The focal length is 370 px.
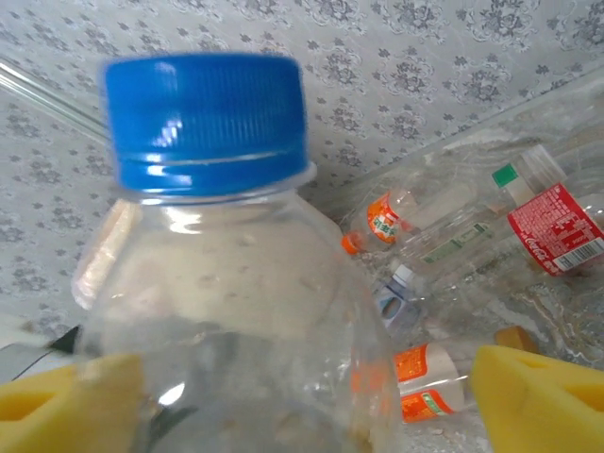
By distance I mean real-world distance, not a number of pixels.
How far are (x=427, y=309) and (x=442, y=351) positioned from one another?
0.269 feet

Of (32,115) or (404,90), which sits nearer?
(404,90)

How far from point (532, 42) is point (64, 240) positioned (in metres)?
0.725

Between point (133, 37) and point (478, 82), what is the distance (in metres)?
0.457

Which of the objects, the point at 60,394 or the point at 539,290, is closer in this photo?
the point at 60,394

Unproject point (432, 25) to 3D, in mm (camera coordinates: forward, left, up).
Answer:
(389, -138, 215)

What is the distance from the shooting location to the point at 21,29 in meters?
0.544

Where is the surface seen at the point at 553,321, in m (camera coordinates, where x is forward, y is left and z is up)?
(0.294, -0.202, -0.076)

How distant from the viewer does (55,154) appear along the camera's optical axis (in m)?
0.648

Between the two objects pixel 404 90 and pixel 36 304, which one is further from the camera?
pixel 36 304

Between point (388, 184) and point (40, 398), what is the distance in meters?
0.516

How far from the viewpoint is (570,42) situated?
14.57 inches

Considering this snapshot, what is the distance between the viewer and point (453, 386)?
29.2 cm

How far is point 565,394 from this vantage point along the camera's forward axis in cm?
6.5

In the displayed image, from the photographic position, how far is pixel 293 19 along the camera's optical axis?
0.423 m

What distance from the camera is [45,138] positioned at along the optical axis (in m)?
0.645

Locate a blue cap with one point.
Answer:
(206, 113)

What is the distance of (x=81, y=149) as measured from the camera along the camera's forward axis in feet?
2.220
